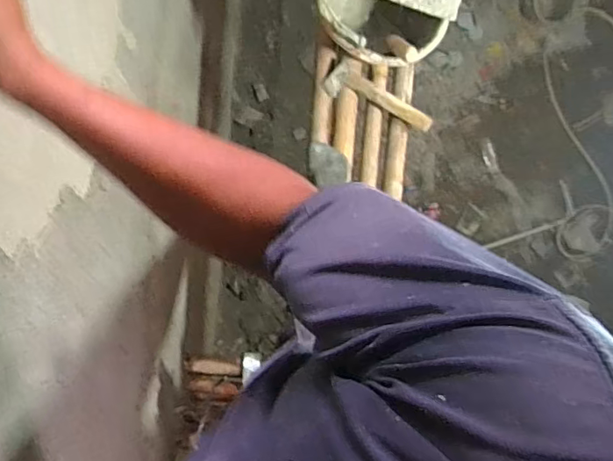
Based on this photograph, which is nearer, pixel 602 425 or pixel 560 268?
pixel 602 425

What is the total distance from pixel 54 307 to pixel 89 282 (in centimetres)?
10.9

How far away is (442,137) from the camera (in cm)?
258.5

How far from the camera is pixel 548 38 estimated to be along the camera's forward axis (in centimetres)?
245.1

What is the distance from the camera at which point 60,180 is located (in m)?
0.661

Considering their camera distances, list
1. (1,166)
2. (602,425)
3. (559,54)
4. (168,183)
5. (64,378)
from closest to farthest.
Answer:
(602,425)
(168,183)
(1,166)
(64,378)
(559,54)

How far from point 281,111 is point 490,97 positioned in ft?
3.239

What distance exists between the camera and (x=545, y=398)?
0.670 feet

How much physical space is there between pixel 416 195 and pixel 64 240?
6.759ft

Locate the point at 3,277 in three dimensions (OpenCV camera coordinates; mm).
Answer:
(-302, 47, 538)

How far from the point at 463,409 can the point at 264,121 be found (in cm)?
249.5

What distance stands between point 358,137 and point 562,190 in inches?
63.60

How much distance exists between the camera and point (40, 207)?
612 mm

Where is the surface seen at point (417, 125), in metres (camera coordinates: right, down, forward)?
(0.252, -0.236, 1.226)

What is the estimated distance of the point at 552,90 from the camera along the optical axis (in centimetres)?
252.4

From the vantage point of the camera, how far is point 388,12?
1.189 meters

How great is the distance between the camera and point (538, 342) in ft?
0.724

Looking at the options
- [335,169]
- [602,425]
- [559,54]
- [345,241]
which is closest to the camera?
[602,425]

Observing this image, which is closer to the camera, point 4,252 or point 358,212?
point 358,212

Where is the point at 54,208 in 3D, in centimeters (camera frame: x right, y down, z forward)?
(-30.2, -2.6, 65.2)

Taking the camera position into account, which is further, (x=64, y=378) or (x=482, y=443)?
(x=64, y=378)

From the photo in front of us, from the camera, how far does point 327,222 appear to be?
37.6cm

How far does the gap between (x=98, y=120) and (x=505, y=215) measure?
8.033ft
